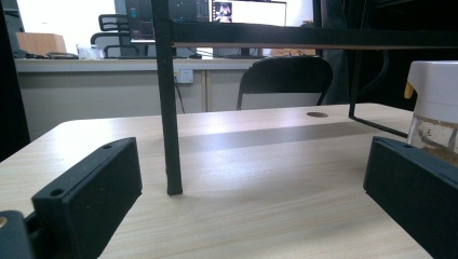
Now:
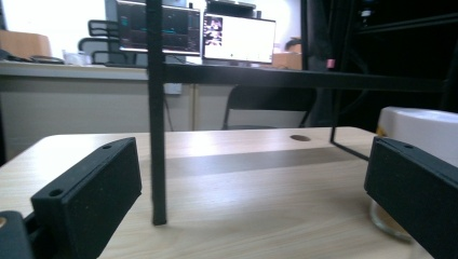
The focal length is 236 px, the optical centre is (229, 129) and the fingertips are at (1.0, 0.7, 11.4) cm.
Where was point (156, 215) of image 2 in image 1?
[170, 186]
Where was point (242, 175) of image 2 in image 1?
[258, 149]
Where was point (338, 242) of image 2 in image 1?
[363, 208]
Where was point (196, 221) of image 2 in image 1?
[211, 191]
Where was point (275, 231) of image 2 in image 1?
[295, 199]
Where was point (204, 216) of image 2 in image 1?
[220, 186]
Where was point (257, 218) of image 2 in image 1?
[275, 187]
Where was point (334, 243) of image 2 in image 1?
[359, 209]
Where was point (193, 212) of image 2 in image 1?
[209, 182]
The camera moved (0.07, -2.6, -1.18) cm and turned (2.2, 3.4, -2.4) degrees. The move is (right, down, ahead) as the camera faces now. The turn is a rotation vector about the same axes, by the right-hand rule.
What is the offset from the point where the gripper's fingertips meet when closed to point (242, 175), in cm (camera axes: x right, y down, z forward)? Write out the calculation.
Match in image 1: (258, 149)
Lens distortion: small
With the camera's turn undone = (258, 149) rotated by (-2.2, -3.4, 2.4) degrees = (243, 159)
Disparity in y = 159 − 175 = -16 px
Pixels from centre = 159 − 129 = 30 px
Depth = (focal length × move down − pixels from centre × move ahead) ÷ disparity = (236 × (-2.6) − 30 × (-1.18)) ÷ (-16) = (-613.6 − (-35.4)) ÷ (-16) = -578.2 ÷ (-16) = 36.1 cm
Right of the camera = (x − centre x) × depth ÷ focal length = (242 − 229) × 36.1 ÷ 236 = 2.0 cm
Down from the camera = (y − centre y) × depth ÷ focal length = (175 − 129) × 36.1 ÷ 236 = 7.0 cm
Offset = (right, down, depth) − fingertips = (2.0, 7.0, 36.1) − (1.0, 0.7, 11.4) = (1.0, 6.3, 24.7) cm
Between the fingers? no
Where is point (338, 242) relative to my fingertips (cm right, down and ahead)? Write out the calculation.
Match in image 1: (363, 208)
Lens distortion: small
With the camera's turn undone = (363, 208) rotated by (-2.2, -3.4, 2.4) degrees = (343, 221)
Disparity in y = 221 − 242 = -21 px
Pixels from centre = 221 − 129 = 92 px
Depth = (focal length × move down − pixels from centre × move ahead) ÷ disparity = (236 × (-2.6) − 92 × (-1.18)) ÷ (-21) = (-613.6 − (-108.56)) ÷ (-21) = -505.04 ÷ (-21) = 24.0 cm
Right of the camera ≈ 11.3 cm
Down from the camera ≈ 11.6 cm
Offset = (right, down, depth) − fingertips = (11.3, 11.6, 24.0) − (1.0, 0.7, 11.4) = (10.3, 10.9, 12.6) cm
Between the fingers? no
